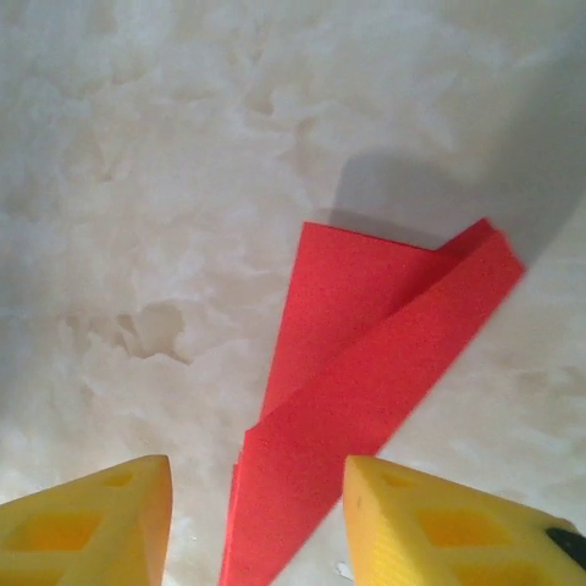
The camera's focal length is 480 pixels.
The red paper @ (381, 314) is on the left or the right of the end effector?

Right.

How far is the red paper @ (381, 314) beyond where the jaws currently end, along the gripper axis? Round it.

Approximately 8 centimeters.

